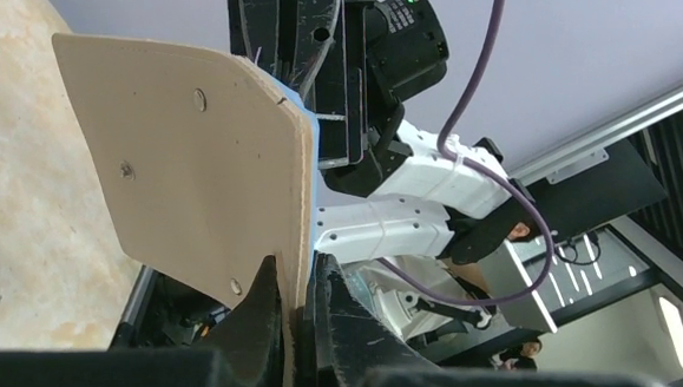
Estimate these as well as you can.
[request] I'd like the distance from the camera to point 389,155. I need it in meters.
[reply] about 0.419 meters
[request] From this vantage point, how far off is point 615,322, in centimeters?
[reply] about 467.3 centimeters
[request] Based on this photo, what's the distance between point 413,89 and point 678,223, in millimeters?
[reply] about 4727 millimeters
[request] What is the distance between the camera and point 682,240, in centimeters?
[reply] about 434.4 centimeters
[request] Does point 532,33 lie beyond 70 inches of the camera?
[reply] no
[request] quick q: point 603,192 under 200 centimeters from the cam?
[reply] yes
